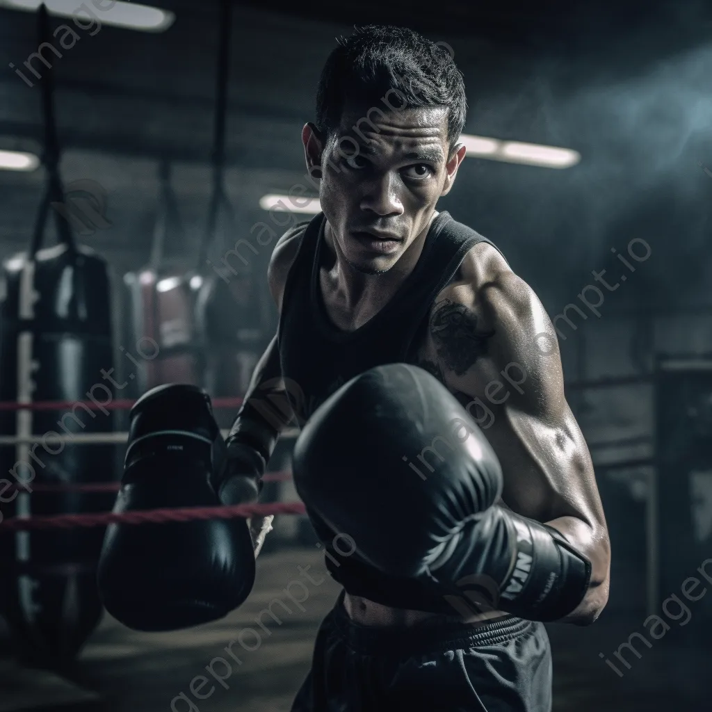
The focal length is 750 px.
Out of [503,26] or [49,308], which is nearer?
[49,308]

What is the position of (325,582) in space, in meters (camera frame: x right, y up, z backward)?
(-0.17, -1.26, -4.19)

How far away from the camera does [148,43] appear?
4359 millimetres

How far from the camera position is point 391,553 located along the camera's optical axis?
72cm

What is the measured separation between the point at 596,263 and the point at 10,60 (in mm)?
4553

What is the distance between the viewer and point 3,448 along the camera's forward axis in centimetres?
312

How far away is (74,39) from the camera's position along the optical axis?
4008 millimetres

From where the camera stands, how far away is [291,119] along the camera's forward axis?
5.56 metres

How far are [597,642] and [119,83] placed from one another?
4262mm

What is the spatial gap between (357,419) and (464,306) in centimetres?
28

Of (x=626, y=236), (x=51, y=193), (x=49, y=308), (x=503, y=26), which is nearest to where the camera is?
(x=51, y=193)

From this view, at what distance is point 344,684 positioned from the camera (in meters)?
1.05

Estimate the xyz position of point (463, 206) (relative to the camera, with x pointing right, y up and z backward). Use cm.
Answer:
(87, 122, -611)

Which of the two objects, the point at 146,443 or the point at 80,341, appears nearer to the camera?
the point at 146,443

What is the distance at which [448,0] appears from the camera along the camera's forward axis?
11.3ft

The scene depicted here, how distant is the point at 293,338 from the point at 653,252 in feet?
16.8

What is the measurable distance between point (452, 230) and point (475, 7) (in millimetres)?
2914

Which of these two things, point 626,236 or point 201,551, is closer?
point 201,551

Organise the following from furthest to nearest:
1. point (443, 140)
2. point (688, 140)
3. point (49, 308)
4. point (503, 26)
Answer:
point (688, 140) → point (503, 26) → point (49, 308) → point (443, 140)

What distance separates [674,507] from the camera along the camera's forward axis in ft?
10.4

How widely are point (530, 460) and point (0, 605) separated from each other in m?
2.74

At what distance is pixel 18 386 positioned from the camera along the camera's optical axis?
313cm

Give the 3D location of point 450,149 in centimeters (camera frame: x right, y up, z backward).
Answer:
(14, 30, -108)
